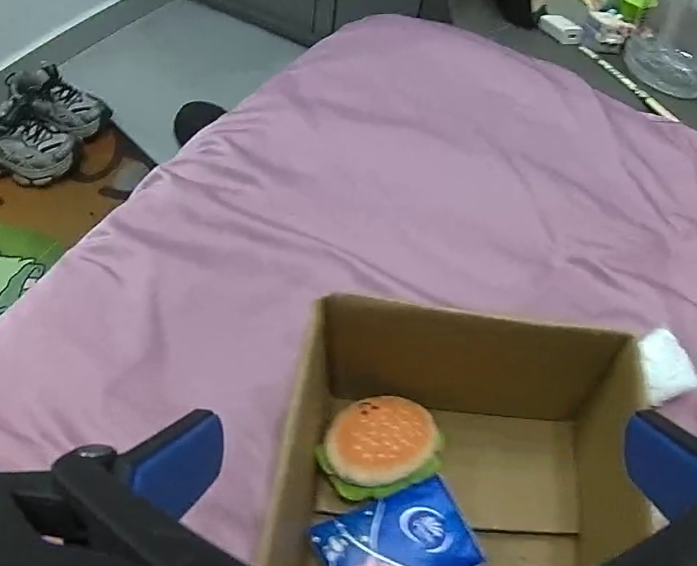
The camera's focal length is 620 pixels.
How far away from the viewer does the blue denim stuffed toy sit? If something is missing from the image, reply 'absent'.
absent
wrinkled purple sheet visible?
yes
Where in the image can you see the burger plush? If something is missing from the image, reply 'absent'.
[383, 444]
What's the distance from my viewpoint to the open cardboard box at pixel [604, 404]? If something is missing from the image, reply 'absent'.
The distance from the camera to the open cardboard box at pixel [604, 404] is 0.284 metres.
